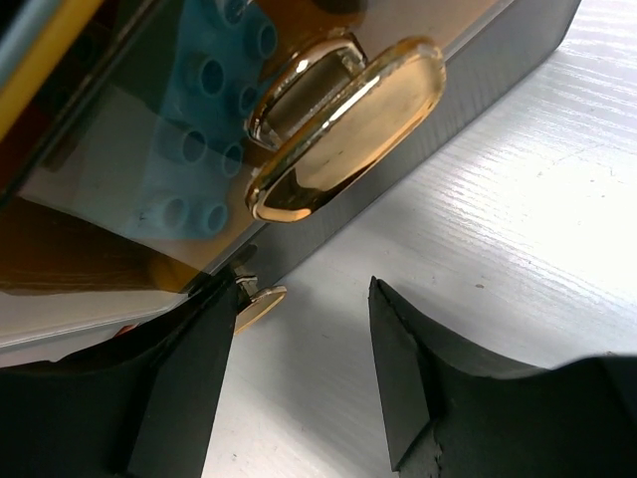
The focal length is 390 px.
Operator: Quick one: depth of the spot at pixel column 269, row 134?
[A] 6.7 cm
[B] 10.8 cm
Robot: A
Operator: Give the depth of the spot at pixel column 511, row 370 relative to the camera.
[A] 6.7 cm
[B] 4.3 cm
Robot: A
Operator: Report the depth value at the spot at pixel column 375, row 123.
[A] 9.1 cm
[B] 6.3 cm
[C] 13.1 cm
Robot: B
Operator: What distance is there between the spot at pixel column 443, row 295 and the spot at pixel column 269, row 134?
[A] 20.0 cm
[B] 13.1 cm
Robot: B
